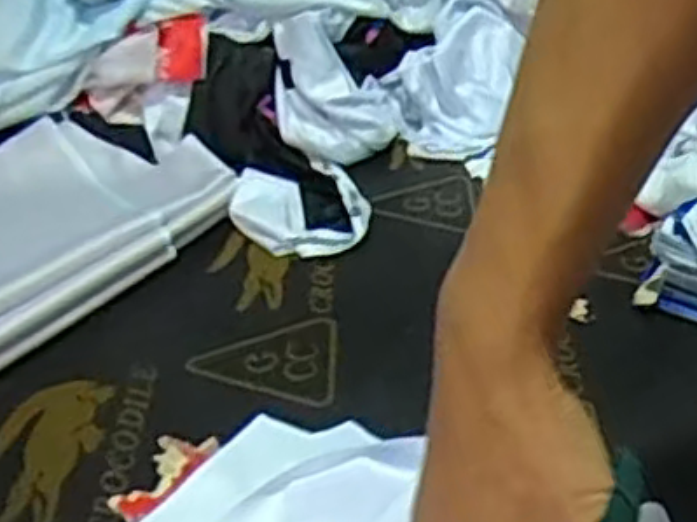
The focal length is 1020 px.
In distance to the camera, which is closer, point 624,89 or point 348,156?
point 624,89

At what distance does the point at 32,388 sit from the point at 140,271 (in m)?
0.113

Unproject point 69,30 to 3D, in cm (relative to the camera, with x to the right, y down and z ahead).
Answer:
(-20.2, -17.0, 79.1)

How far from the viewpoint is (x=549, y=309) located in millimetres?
353

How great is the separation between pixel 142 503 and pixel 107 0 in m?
0.418

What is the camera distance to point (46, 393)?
59.3cm

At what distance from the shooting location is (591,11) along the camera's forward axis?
0.343 meters

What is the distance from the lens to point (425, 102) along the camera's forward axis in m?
0.819

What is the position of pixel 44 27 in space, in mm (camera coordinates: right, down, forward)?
(-216, -170, 780)

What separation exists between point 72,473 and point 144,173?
27.9 cm

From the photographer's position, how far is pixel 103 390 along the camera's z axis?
0.597 metres

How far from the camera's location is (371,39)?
80.5 centimetres

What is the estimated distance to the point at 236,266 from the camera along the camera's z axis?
2.273ft

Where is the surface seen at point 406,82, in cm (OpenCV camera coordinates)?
(4.7, -14.3, 81.9)

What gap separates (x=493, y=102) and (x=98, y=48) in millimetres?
302

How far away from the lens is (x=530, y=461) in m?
0.349

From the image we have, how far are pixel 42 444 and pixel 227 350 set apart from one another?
0.116 meters

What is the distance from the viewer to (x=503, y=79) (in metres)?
0.819

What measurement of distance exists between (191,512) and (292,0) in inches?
16.71
